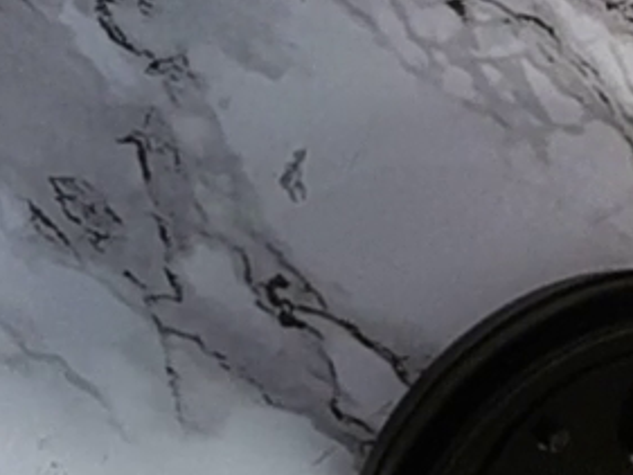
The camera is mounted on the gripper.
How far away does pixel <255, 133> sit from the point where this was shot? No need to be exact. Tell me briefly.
About 0.12 m from the camera.
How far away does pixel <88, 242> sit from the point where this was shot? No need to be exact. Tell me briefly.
About 0.12 m from the camera.
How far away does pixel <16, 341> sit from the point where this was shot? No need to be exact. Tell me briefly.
About 0.12 m from the camera.
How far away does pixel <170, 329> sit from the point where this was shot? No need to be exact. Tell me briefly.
About 0.12 m from the camera.
